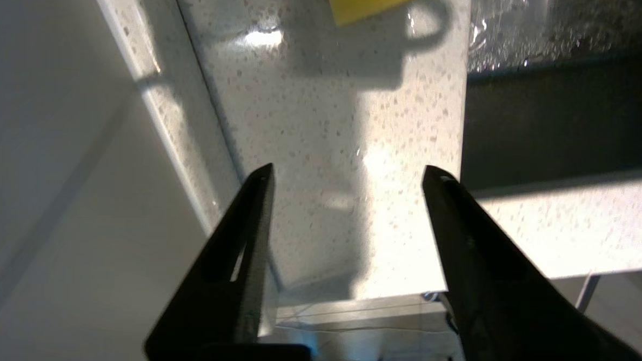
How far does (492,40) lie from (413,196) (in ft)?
0.842

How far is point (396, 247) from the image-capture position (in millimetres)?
284

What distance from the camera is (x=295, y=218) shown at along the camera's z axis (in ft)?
0.874

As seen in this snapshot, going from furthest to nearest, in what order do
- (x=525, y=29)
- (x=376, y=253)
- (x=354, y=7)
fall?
(x=525, y=29) > (x=376, y=253) > (x=354, y=7)

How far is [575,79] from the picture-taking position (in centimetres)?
37.7

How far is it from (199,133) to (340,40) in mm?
92

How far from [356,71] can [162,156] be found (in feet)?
0.380

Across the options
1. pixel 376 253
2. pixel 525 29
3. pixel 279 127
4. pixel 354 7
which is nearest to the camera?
pixel 354 7

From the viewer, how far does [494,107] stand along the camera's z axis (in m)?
0.354

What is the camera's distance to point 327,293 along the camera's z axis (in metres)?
0.316

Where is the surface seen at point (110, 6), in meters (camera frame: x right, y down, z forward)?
(-0.086, -0.071, 0.145)

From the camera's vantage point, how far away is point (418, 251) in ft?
0.938

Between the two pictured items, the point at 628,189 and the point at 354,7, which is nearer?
the point at 354,7

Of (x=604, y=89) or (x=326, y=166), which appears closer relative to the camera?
(x=326, y=166)

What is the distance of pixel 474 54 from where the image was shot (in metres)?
0.406

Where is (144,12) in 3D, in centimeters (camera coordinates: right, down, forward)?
(-7.6, -7.2, 15.2)

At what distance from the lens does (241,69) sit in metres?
0.203

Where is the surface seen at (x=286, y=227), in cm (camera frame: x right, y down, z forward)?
(-2.7, 3.6, 27.2)

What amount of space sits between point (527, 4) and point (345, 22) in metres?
0.306

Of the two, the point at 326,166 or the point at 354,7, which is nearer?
the point at 354,7

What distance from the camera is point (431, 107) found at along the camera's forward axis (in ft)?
0.711

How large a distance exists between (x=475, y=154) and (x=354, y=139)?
5.01 inches

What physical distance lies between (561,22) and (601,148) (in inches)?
7.47
